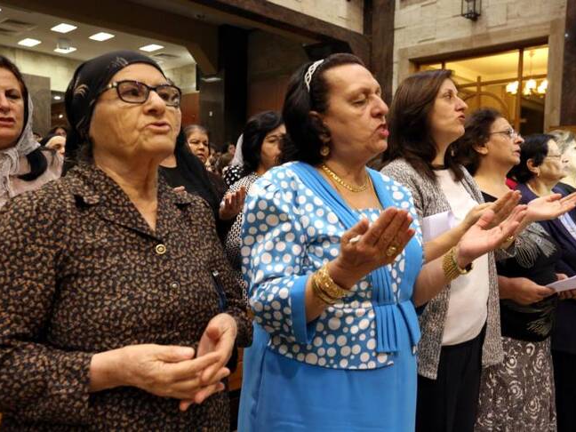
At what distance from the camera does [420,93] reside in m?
2.19

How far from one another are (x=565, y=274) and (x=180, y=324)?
7.94ft

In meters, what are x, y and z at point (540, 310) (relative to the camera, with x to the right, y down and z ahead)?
(1.14, 0.43, 2.52)

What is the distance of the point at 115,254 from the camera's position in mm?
1117

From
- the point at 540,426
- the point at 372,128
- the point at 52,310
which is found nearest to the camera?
the point at 52,310

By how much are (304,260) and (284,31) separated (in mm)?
6609

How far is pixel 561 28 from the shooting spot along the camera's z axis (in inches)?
261

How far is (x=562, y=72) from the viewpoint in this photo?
6.60m

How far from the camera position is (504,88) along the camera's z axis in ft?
24.7

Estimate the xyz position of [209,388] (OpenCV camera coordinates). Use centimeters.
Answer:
(-16, 35, 113)

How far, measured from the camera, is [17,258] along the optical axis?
104cm

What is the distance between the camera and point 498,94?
754cm

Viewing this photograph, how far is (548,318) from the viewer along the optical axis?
2576 mm

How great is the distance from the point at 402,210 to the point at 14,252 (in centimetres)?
74

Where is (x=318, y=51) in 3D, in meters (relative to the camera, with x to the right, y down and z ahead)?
(0.46, -2.47, 8.36)

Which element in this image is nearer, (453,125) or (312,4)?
(453,125)

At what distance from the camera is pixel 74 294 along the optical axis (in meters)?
1.08

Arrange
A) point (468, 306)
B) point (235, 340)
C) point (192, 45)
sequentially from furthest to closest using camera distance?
point (192, 45) > point (468, 306) > point (235, 340)

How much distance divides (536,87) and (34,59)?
33.2 feet

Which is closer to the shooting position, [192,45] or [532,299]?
[532,299]

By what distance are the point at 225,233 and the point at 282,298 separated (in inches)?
56.1

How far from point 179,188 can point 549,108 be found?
5997 mm

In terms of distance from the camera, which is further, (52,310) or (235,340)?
(235,340)
